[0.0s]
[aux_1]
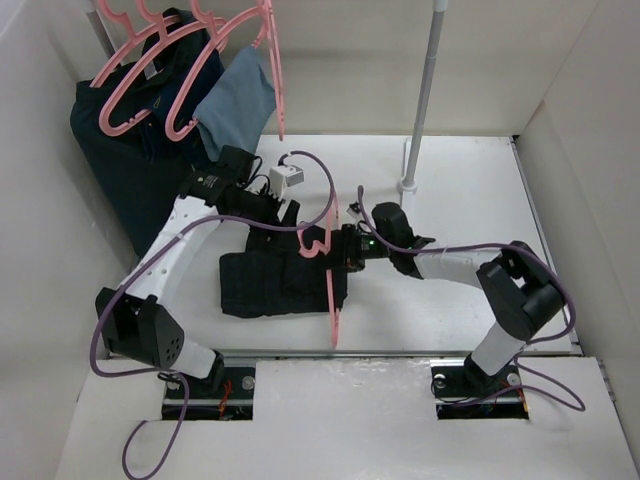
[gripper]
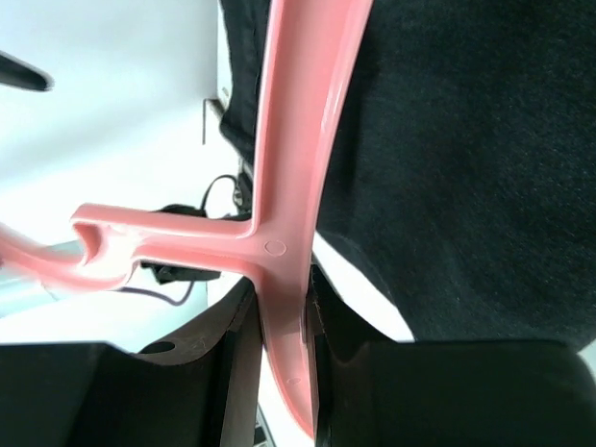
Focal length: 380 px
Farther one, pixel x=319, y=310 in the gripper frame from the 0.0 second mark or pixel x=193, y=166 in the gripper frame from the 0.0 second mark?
My answer is pixel x=193, y=166 in the gripper frame from the 0.0 second mark.

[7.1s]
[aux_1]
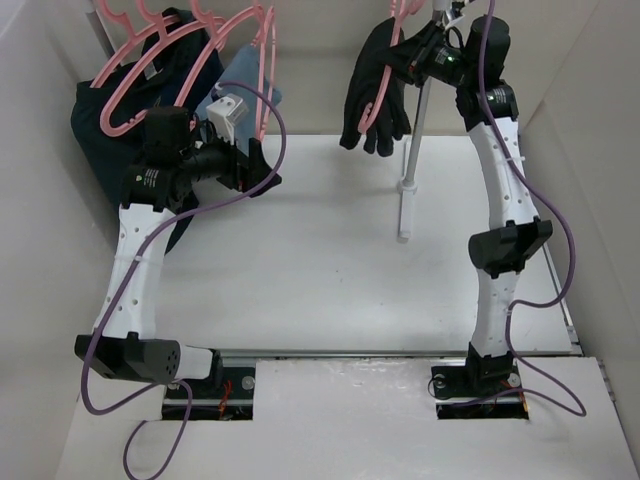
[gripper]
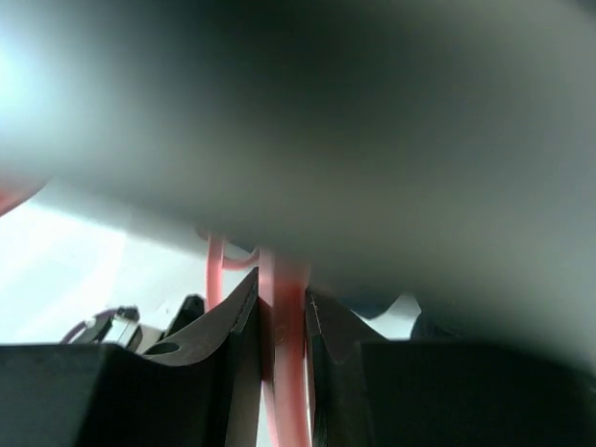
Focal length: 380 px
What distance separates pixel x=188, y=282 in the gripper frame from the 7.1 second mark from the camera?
Somewhere near 79.3 centimetres.

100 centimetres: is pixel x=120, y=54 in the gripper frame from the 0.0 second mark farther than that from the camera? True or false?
false

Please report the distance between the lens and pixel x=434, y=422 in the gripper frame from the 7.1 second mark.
Around 3.0 centimetres.

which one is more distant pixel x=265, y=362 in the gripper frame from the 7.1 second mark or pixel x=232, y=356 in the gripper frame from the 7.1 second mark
pixel x=265, y=362 in the gripper frame from the 7.1 second mark

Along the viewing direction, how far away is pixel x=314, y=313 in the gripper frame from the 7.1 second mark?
About 9.4 centimetres.

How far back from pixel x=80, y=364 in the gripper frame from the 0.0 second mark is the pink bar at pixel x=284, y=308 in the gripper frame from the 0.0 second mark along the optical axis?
Approximately 6.5 centimetres.

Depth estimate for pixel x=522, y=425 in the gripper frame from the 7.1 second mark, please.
Roughly 3.0 centimetres.

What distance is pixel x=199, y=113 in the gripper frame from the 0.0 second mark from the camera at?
That's 68.3 centimetres.

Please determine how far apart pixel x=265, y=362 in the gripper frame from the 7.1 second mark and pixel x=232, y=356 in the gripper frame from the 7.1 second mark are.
~4.8 centimetres

